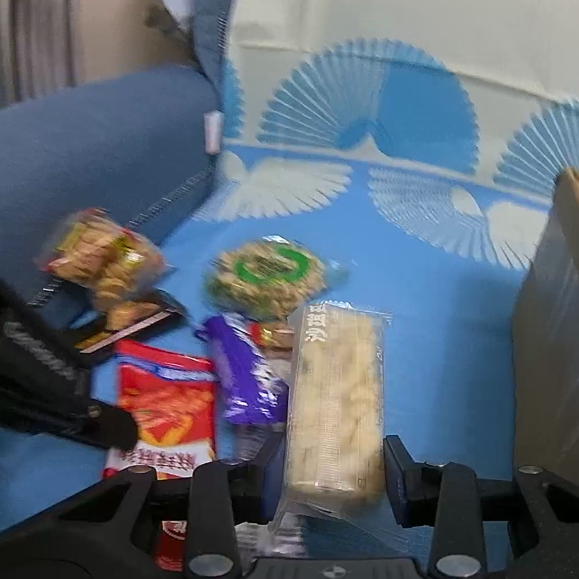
Which would be the incorrect pick if the instruction was 'take the one on the left in this view', the round green-label rice snack or the red packet @ (166, 388)?
(a) the round green-label rice snack
(b) the red packet
a
Which appears later when sweeping across the photo from right to left, the red packet @ (166, 388) or the round green-label rice snack?
(a) the red packet
(b) the round green-label rice snack
a
In a y-up frame laid over the photo, is the y component of the offset vector from the round green-label rice snack toward the red packet @ (166, 388) positive or negative?
(a) negative
(b) positive
a
